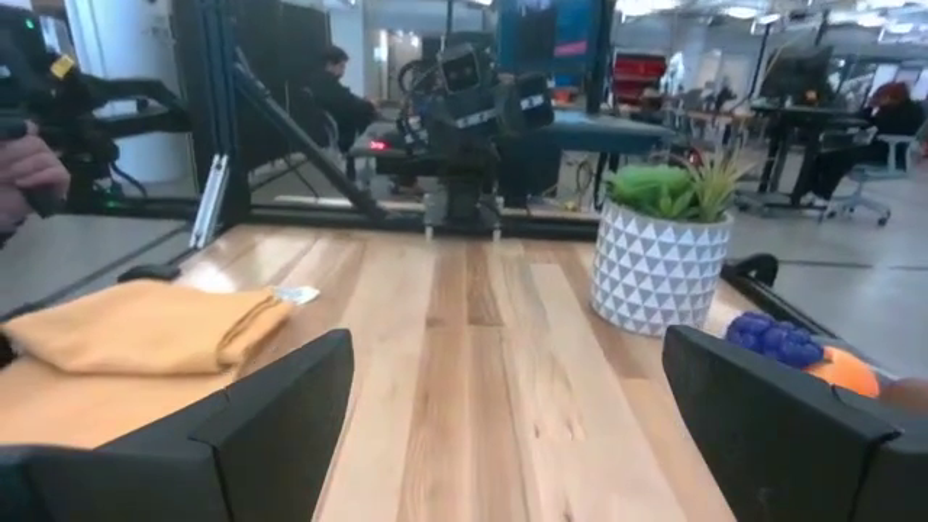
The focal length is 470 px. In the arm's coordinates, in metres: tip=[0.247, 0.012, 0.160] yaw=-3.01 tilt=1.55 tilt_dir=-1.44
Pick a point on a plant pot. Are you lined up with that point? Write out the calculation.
Plant pot: pixel (659, 260)
Spot straight below the gripper: below the image
Gap right in the image: about 0.187 m
Gap up in the image: about 0.332 m
Image right, in the arm's axes = (cos(yaw), sin(yaw)) = (cos(-3.01), sin(-3.01)) = (-0.991, -0.131)
Image up, in the arm's axes = (-sin(yaw), cos(yaw)) = (0.131, -0.991)
Move = gap right * image right + gap up * image up = 0.187 * (-0.991, -0.131) + 0.332 * (0.131, -0.991) = (-0.142, -0.354) m
Target = tip + move = (0.247, 0.012) + (-0.142, -0.354) = (0.105, -0.342) m
Length of the move = sqrt((-0.142)^2 + (-0.354)^2) = 0.381 m
Lined up (within 0.02 m)? 0.381 >= 0.02, so no
